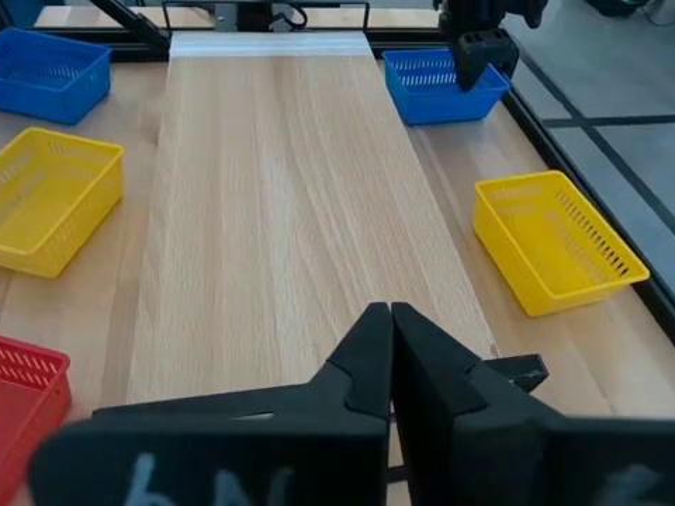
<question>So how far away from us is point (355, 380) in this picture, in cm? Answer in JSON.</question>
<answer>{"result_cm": 6.9}</answer>
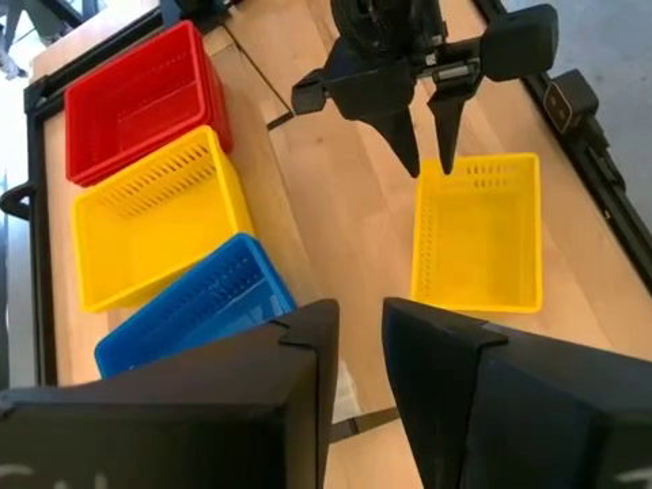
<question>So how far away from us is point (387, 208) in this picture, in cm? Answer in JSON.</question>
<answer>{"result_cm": 52.1}</answer>
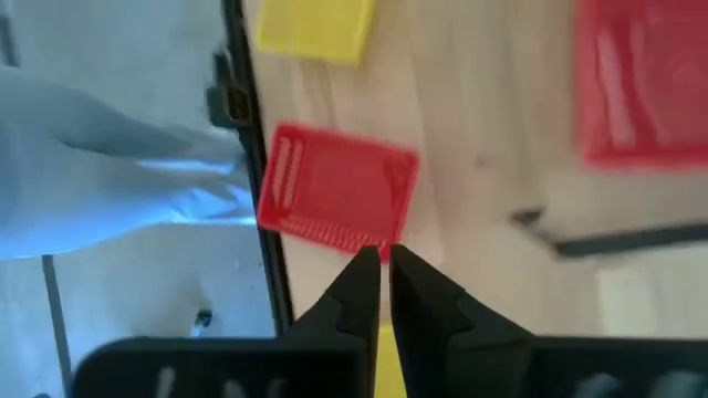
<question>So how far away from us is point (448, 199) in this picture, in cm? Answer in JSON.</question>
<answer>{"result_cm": 37.5}</answer>
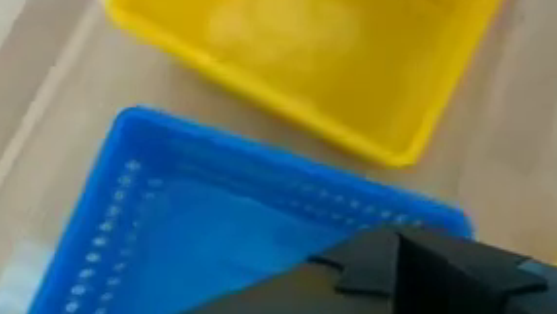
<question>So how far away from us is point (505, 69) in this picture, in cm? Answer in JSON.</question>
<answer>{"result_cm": 49.3}</answer>
